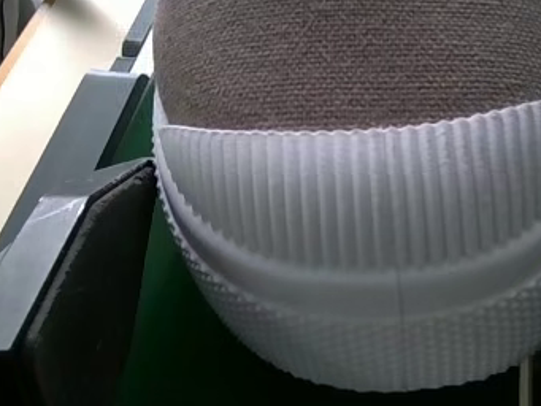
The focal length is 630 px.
[request] Is point x=395, y=56 less than 20 cm from the camera?
Options: No | Yes
[reply] Yes
[request] Which lies at a shorter distance from the camera: point x=37, y=168 or point x=492, y=0?
Options: point x=492, y=0 | point x=37, y=168
[reply] point x=492, y=0
[request] What depth would a depth sensor at the camera report for point x=414, y=238?
Options: 4.4 cm | 6.8 cm
[reply] 6.8 cm
[request] distance camera point x=270, y=51
Options: 7.5 cm | 1.7 cm | 15.6 cm | 3.6 cm
[reply] 7.5 cm
[request] Is point x=425, y=199 more distant from the camera than 3.3 cm?
Options: No | Yes
[reply] Yes
[request] what depth is point x=295, y=164 at
Options: 7.0 cm | 11.9 cm
[reply] 7.0 cm
